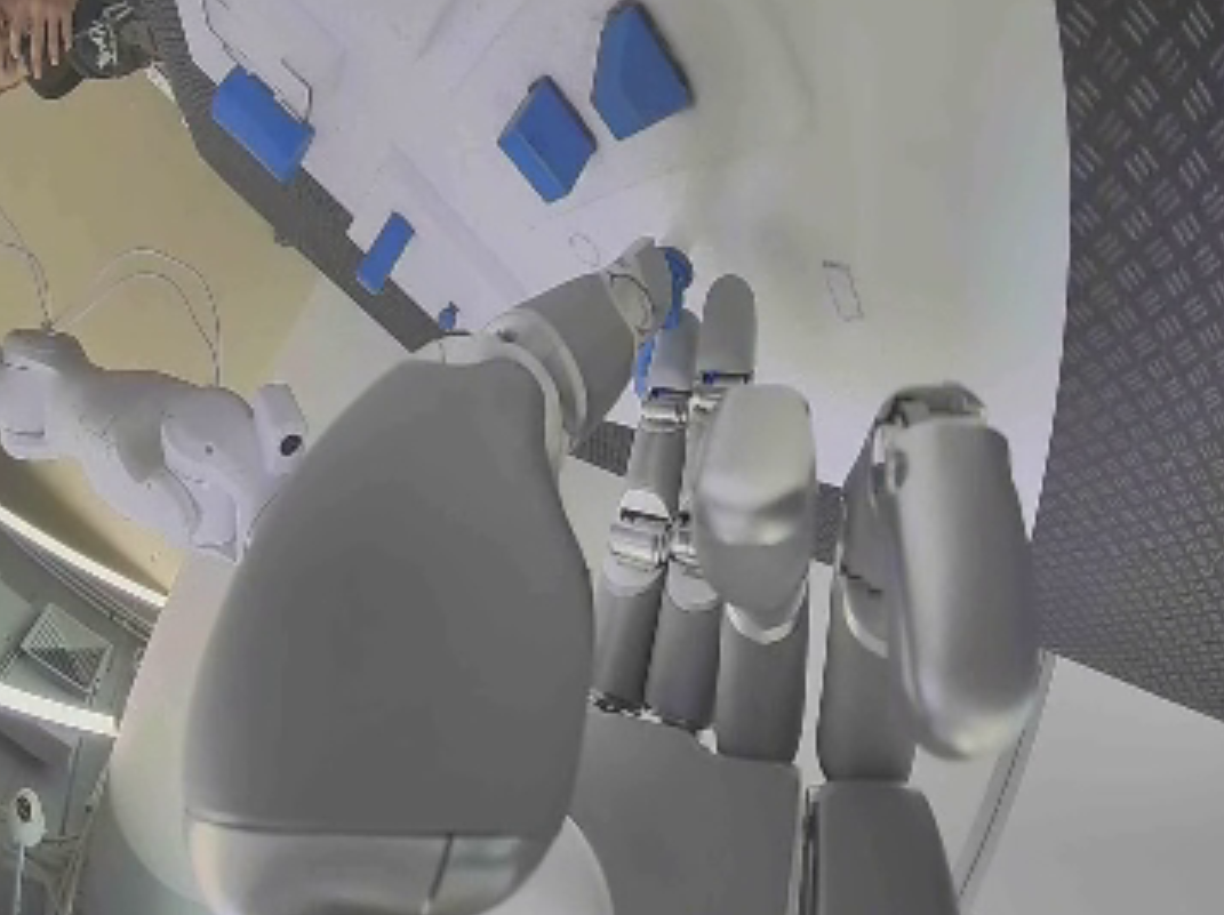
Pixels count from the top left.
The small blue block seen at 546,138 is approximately 0.8 inches in width.
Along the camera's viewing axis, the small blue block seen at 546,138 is 4.5 inches out.
